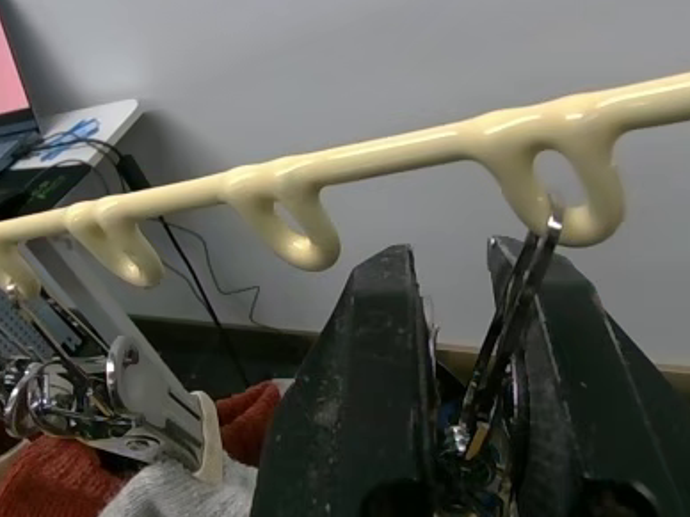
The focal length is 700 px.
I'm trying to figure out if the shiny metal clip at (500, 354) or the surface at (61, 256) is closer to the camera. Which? The shiny metal clip at (500, 354)
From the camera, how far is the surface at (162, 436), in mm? 153mm
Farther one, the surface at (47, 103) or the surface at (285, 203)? The surface at (47, 103)
